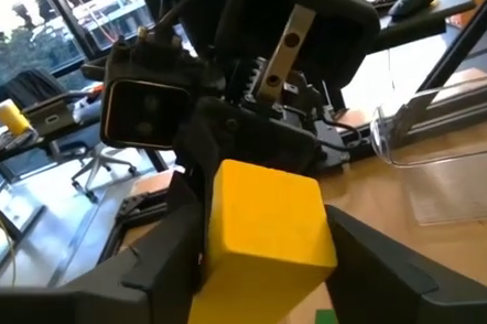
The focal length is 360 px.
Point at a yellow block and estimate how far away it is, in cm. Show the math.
Location: (270, 254)
Endpoints: (208, 250), (328, 273)
Size in pixels = √((328 - 208)² + (273 - 250)²) = 122 px
True size ≈ 3.0 cm
Distance = focal length × true size / size in pixels = 360 × 3.0 / 122 = 8.9 cm
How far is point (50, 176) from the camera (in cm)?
389.3
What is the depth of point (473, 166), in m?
0.435
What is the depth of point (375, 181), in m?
0.532
